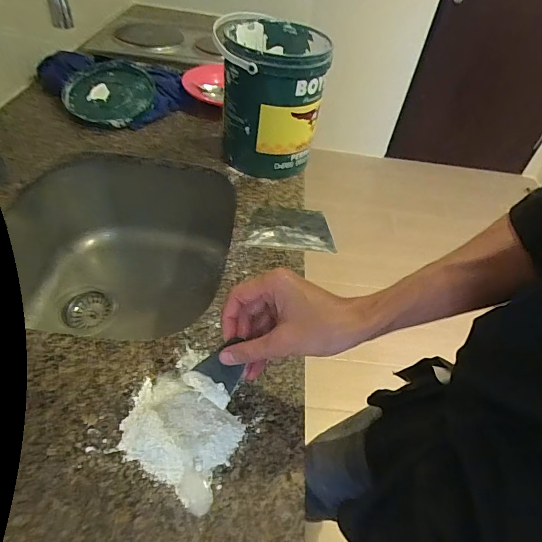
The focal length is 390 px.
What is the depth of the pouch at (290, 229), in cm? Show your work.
Edges: (246, 230), (332, 237)
Physical span ≈ 13.6 cm
Span in the image = sqrt((332 - 246)^2 + (237 - 230)^2) = 86 px
Depth = focal length * physical span / span in the image = 390 * 13.6 / 86 = 61.7 cm
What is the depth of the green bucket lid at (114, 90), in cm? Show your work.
Edges: (61, 94), (156, 93)
Physical span ≈ 19.0 cm
Span in the image = sqrt((156 - 61)^2 + (94 - 93)^2) = 95 px
Depth = focal length * physical span / span in the image = 390 * 19.0 / 95 = 78.0 cm
